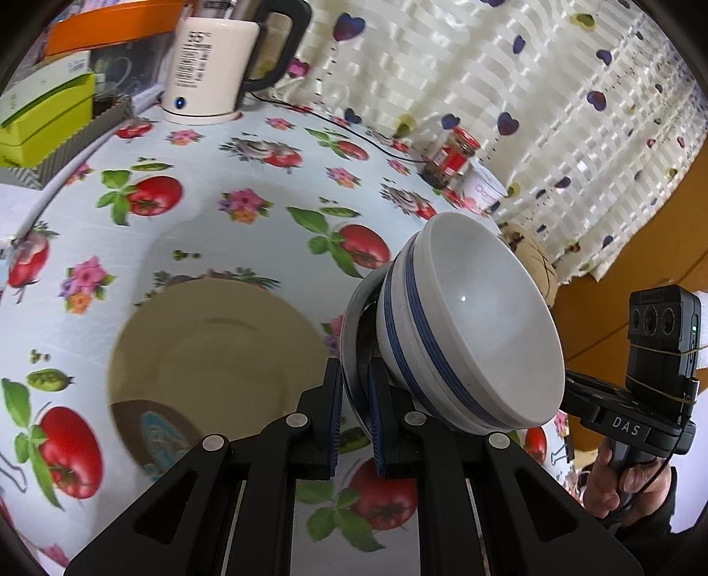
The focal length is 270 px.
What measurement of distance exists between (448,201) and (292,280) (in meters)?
0.416

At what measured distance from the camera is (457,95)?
0.435 metres

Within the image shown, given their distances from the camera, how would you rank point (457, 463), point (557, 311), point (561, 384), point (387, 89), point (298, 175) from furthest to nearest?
point (557, 311) → point (387, 89) → point (298, 175) → point (561, 384) → point (457, 463)

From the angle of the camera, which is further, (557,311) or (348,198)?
(557,311)

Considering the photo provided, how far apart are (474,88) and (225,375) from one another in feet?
2.161

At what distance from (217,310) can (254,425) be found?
78 mm

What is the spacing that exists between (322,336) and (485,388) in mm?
162

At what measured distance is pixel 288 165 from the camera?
1.090 feet

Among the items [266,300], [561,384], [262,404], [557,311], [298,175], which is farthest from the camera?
[557,311]

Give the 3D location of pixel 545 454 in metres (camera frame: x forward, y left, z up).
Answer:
(0.265, -0.275, -0.224)

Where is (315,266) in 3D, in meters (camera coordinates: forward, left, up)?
(0.261, 0.036, 0.030)

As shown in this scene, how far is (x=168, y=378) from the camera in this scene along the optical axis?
13.1cm

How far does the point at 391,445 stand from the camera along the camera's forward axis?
0.226ft

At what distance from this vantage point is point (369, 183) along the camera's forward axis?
1.304 ft

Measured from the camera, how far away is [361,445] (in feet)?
0.617

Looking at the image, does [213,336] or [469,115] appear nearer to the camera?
[213,336]

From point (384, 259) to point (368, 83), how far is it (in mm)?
401

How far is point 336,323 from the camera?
0.237 meters

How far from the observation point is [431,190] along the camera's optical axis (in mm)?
502

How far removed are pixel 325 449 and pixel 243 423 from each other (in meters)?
0.100

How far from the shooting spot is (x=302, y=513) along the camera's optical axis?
5.56 inches

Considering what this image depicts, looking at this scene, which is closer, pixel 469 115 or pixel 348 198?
pixel 348 198

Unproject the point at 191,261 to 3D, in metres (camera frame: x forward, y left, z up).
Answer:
(0.203, 0.137, 0.031)
